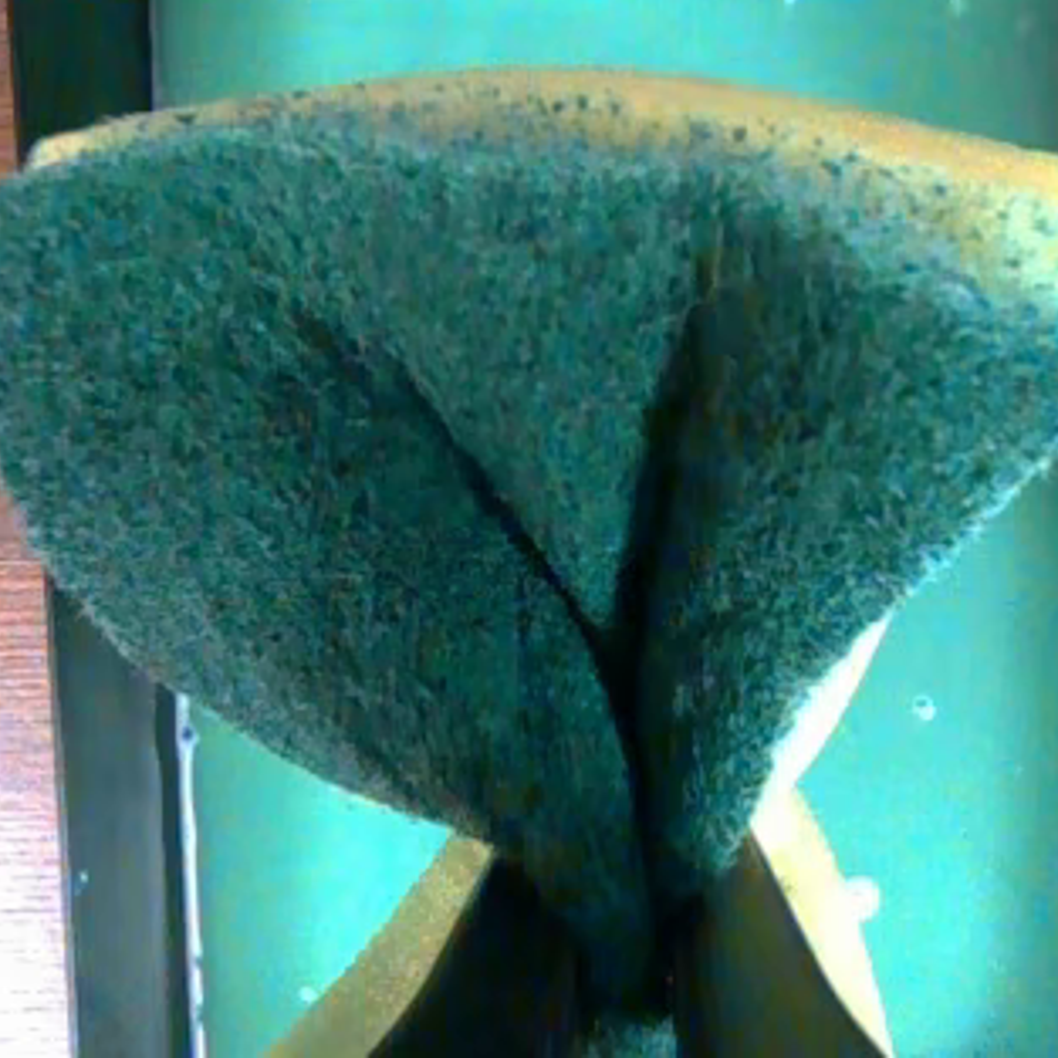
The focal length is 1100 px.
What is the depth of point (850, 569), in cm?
6.6
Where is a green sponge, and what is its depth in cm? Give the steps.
Pixel: (525, 380)
Opposite edges: (218, 710), (725, 89)
Span in the image = √((725 − 218)² + (710 − 89)²) = 802 px
Real span ≈ 5.2 cm
Depth = focal length × real span ÷ span in the image = 1100 × 5.2 ÷ 802 = 7.1 cm
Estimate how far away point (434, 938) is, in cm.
6.7
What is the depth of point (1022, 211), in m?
0.06
